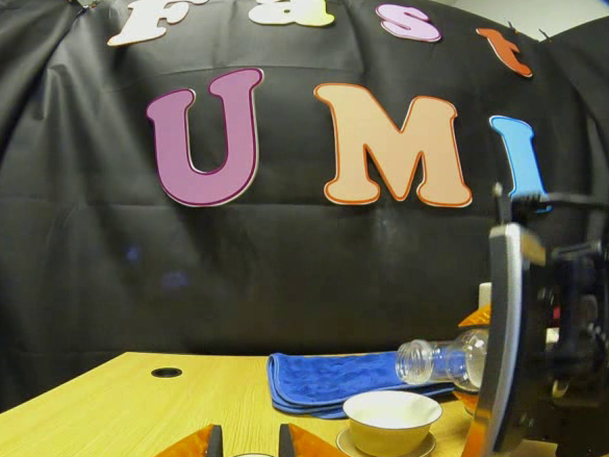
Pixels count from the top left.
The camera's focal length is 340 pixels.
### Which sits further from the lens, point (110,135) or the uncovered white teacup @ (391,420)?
point (110,135)

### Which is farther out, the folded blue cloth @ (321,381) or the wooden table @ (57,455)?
the folded blue cloth

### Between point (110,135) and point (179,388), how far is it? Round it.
62 centimeters

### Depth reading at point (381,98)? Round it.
71 centimeters

